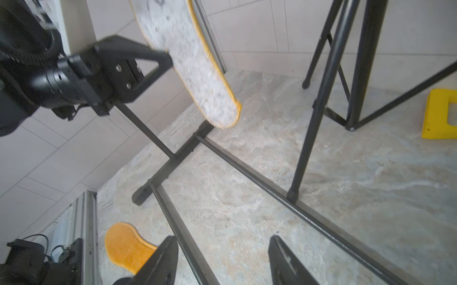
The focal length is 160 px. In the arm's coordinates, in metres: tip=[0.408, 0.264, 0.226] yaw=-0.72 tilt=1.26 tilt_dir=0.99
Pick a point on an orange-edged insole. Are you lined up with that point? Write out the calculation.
Orange-edged insole: at (129, 250)
Where the gripper would land if lowered vertically: below the picture
Error right in the picture ≈ -0.332 m
Error up in the picture ≈ 0.073 m
Picture right, in the arm's axes = (cos(yaw), sin(yaw)) = (cos(-0.72), sin(-0.72)) = (0.752, -0.659)
Picture up, in the arm's axes = (-sin(yaw), cos(yaw)) = (0.659, 0.752)
Move = error right · picture right + error up · picture up = -0.332 · (0.752, -0.659) + 0.073 · (0.659, 0.752) = (-0.202, 0.274) m
Goal = tip + move = (0.408, 0.264) + (-0.202, 0.274) = (0.206, 0.538) m
Length of the move = √((-0.202)² + 0.274²) = 0.340 m
Lined up (within 0.02 m)? 0.340 ≥ 0.02, so no
